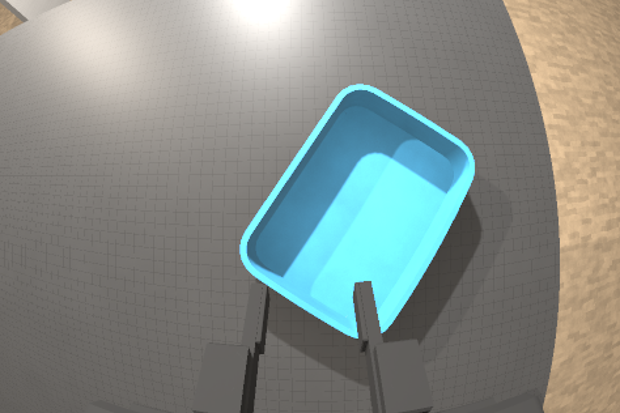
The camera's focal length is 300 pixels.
<question>how far do the fingers have to go forward to get to the tray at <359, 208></question>
<answer>11.7 centimeters</answer>
<question>How far away from the fingertips is the spot at <306, 248>?</question>
<answer>11.7 centimeters</answer>
<question>Distance, please: fingertips to the spot at <335, 45>.</question>
<answer>24.1 centimeters</answer>
<question>please estimate depth for the spot at <310, 397></question>
<answer>21.3 centimeters</answer>
